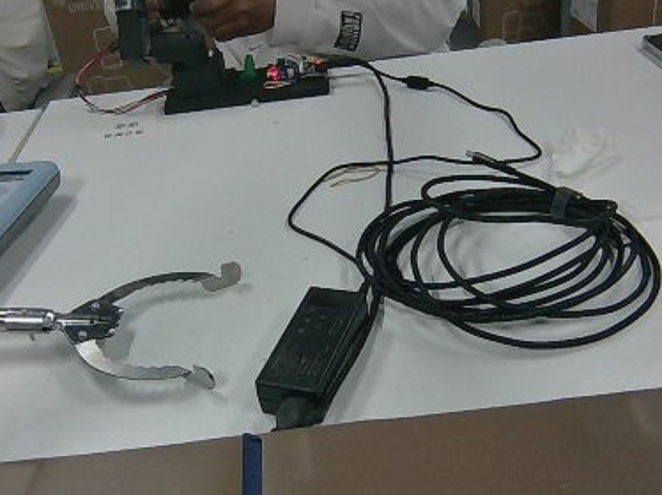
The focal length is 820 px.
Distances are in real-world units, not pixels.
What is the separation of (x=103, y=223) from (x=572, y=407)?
50.6cm

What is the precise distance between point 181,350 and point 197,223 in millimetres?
180

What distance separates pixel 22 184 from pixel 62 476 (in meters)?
0.44

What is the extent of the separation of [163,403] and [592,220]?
0.36 metres

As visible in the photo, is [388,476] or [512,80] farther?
[512,80]

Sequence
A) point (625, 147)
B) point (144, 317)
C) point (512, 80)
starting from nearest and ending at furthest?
1. point (144, 317)
2. point (625, 147)
3. point (512, 80)

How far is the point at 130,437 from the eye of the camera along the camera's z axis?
545 millimetres

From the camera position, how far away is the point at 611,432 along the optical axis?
15.82 inches

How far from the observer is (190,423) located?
54.9 centimetres

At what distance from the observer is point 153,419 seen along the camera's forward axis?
21.92 inches

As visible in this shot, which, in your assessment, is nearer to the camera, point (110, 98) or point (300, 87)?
point (300, 87)

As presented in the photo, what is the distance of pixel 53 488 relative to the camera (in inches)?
16.34

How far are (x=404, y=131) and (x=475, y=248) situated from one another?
236 mm

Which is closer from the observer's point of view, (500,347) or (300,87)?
(500,347)

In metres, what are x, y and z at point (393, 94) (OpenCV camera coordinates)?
(0.072, -0.175, 0.946)

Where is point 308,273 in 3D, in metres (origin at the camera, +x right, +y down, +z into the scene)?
(-0.018, 0.021, 0.675)

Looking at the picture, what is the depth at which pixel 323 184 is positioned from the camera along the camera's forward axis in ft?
2.60

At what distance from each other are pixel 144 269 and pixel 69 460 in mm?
293

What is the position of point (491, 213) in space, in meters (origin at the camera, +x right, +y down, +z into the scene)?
(0.137, -0.030, 0.706)

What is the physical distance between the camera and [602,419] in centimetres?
41.0

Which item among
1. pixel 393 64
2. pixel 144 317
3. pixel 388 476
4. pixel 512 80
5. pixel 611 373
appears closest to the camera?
pixel 388 476

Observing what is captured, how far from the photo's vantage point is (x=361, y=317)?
0.59 m

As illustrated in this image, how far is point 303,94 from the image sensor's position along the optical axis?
0.97m
